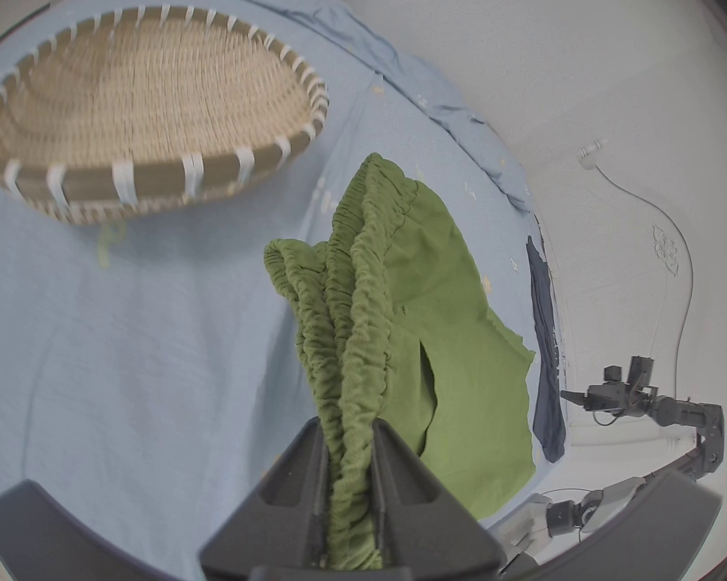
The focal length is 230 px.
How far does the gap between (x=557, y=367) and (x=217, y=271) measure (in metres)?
0.894

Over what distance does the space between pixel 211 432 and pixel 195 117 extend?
0.273 metres

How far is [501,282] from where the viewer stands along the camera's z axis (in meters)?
0.459

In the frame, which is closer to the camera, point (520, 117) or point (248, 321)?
point (248, 321)

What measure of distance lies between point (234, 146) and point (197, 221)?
0.287 feet

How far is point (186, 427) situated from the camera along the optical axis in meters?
0.105

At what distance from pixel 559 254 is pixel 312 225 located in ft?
4.054

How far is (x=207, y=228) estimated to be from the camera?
0.147 meters

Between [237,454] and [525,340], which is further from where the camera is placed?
[525,340]

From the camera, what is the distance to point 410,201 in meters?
0.134

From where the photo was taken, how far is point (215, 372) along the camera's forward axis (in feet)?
0.416

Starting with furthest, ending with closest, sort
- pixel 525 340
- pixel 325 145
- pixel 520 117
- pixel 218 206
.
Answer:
pixel 520 117, pixel 525 340, pixel 325 145, pixel 218 206

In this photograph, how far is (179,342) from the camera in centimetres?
11.8

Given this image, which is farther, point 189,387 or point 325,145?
point 325,145

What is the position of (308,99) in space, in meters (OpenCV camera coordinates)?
(-0.048, -0.177, 0.174)

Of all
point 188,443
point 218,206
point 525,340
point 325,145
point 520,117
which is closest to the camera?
point 188,443

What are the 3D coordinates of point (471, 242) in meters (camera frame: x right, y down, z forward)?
(0.205, -0.092, 0.414)

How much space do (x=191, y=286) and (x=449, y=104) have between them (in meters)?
0.784

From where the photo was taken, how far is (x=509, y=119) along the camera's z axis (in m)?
1.264

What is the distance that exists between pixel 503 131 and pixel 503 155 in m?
1.070

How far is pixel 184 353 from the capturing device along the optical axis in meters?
0.119

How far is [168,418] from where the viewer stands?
10.0 centimetres

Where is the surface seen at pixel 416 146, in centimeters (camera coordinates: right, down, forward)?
(10.7, -28.1, 40.7)
